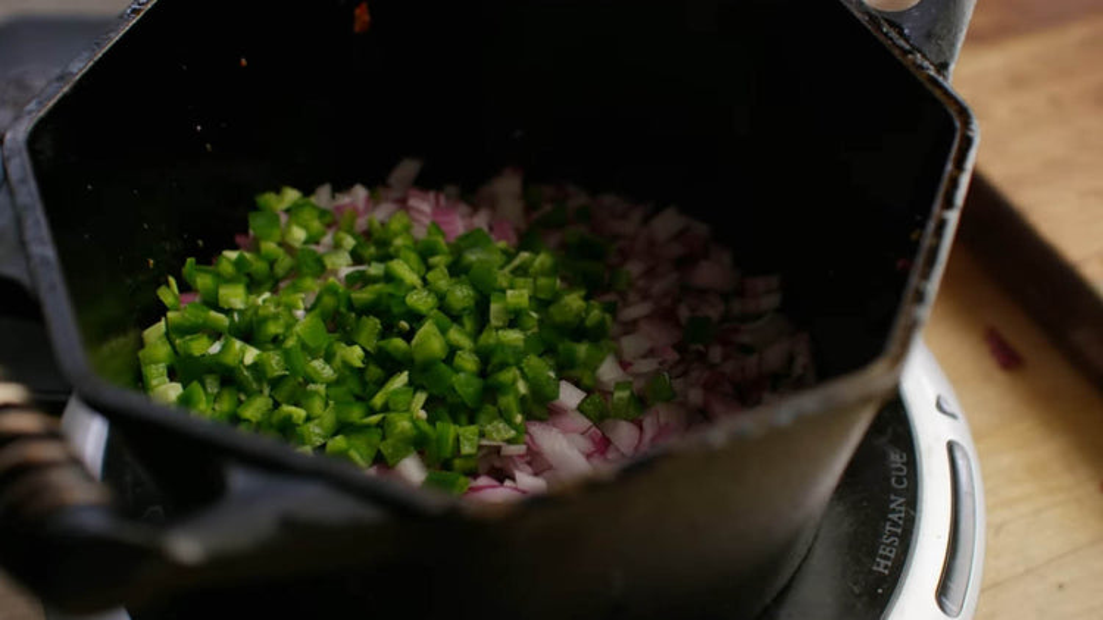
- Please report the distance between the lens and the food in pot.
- Roughly 13.9 in.
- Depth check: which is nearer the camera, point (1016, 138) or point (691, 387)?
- Point (691, 387).
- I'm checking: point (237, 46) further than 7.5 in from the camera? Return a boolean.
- True
